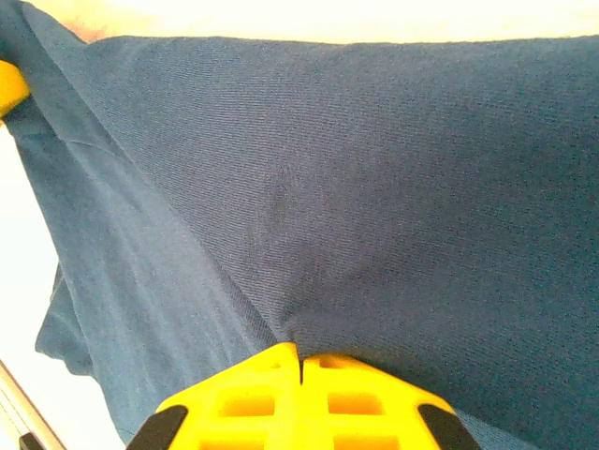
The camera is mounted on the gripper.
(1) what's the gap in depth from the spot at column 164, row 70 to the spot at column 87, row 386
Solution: 5.8 inches
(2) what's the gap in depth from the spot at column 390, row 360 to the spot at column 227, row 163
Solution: 1.0 inches
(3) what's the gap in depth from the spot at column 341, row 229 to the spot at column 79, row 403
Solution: 7.8 inches
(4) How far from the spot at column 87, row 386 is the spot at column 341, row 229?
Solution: 10.9 inches
